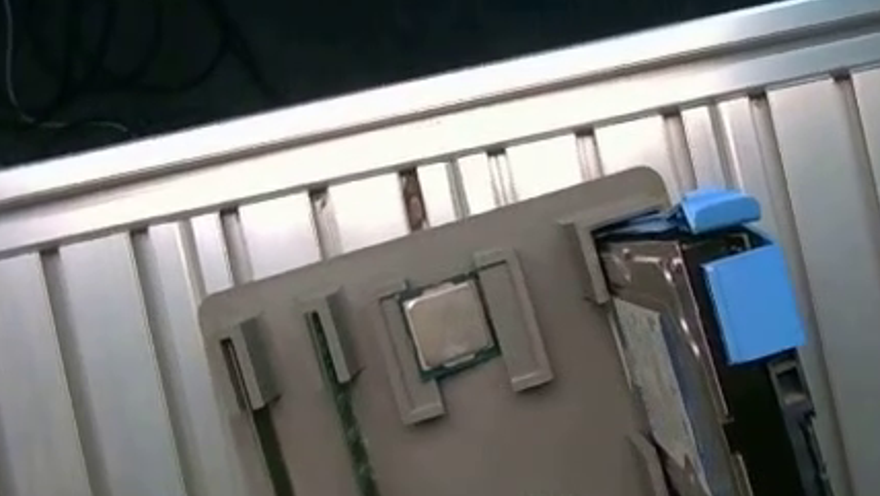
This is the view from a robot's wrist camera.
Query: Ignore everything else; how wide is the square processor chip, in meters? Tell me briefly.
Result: Somewhere near 0.032 m.
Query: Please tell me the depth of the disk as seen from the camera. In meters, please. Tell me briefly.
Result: Somewhere near 0.239 m.
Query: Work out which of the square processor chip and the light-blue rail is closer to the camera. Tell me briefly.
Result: The light-blue rail is the nearer one.
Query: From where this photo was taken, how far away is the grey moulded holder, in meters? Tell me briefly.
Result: Maybe 0.347 m.
